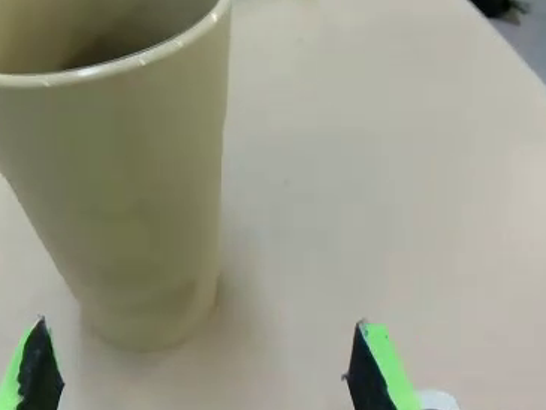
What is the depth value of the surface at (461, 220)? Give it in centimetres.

29.4

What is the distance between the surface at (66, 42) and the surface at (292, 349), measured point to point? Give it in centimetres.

16.1

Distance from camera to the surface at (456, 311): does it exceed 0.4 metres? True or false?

false

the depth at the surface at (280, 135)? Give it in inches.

13.1

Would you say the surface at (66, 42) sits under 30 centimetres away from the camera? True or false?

true

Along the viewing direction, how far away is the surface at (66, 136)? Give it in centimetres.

11.9

